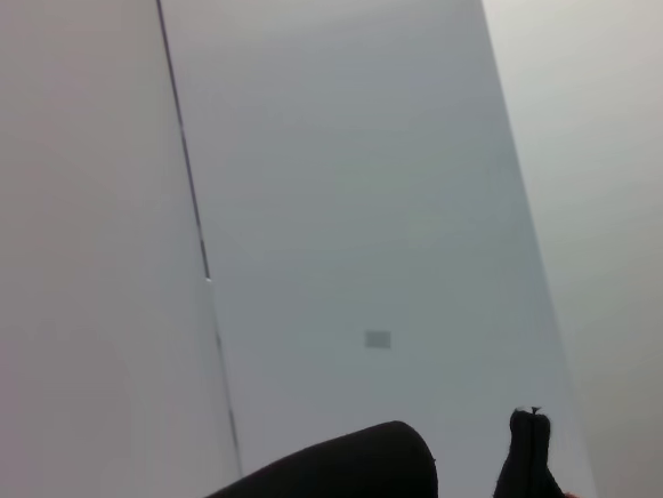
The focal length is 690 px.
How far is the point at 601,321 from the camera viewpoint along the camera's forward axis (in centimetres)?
154.5

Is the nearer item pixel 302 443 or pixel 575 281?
pixel 302 443

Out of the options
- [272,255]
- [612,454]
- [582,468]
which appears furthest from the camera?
[612,454]

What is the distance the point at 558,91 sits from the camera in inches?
63.44

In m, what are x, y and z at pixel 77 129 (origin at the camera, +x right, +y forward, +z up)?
(-0.254, 0.698, 0.119)

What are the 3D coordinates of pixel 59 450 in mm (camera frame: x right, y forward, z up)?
(-222, 572, -165)

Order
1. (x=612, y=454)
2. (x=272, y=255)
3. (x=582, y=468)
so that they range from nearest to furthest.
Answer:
(x=582, y=468)
(x=272, y=255)
(x=612, y=454)

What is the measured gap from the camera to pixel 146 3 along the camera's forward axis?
0.904m

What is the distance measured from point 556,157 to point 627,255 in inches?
10.58

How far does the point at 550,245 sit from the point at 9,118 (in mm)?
1258

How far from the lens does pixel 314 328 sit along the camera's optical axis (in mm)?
823

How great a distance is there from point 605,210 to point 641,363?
0.342 metres

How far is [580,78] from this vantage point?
1596 mm

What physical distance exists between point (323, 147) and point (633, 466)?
111.0 centimetres

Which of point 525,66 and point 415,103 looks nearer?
point 415,103

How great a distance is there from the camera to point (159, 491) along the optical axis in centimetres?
68.1

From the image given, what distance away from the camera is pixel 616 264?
60.90 inches

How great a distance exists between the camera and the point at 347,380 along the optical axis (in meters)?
0.807

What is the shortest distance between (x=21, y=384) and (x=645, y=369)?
134.0cm

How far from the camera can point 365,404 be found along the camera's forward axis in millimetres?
799

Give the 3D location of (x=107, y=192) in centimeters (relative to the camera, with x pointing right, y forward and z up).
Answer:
(-23.1, 72.1, 5.8)

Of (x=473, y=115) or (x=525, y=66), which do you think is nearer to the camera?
(x=473, y=115)

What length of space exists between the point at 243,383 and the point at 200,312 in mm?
100
